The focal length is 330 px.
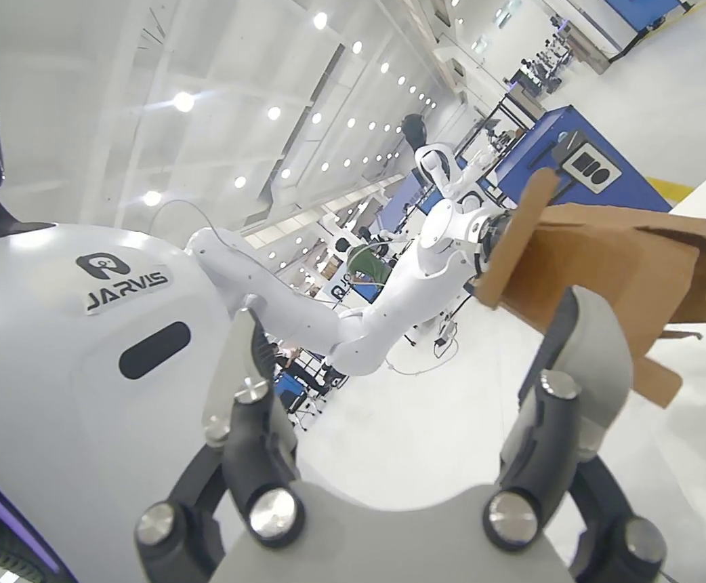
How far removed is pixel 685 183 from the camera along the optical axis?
5.362 ft

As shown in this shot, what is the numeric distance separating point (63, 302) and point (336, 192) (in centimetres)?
725.4

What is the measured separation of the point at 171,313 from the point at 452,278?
1.126 ft

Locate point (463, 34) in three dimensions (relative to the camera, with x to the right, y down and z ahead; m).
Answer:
(2.162, -5.010, 6.002)

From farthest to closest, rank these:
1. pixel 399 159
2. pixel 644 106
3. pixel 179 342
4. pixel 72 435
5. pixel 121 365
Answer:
pixel 399 159 → pixel 644 106 → pixel 179 342 → pixel 121 365 → pixel 72 435

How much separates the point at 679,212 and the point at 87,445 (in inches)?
33.77

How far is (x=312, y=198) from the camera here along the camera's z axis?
7180mm

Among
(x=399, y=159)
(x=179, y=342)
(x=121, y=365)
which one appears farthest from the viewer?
(x=399, y=159)

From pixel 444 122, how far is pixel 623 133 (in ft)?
13.93

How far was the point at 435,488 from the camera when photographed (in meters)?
1.58

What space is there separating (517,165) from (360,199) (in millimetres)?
5257

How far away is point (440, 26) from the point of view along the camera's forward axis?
6028mm

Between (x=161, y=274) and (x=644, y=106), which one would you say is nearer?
(x=161, y=274)

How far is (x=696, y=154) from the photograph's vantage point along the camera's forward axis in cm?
169.8

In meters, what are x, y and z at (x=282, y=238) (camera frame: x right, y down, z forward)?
(-1.312, -1.052, 6.605)

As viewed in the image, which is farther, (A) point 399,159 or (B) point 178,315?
(A) point 399,159

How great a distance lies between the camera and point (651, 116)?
251.6 centimetres

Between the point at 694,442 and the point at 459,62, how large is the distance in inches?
298.14

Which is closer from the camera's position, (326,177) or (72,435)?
(72,435)

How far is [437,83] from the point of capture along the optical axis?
20.798 feet

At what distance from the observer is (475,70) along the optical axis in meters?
5.93

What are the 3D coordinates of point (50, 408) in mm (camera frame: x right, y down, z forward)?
(-190, 73, 209)

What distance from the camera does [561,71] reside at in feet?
17.36
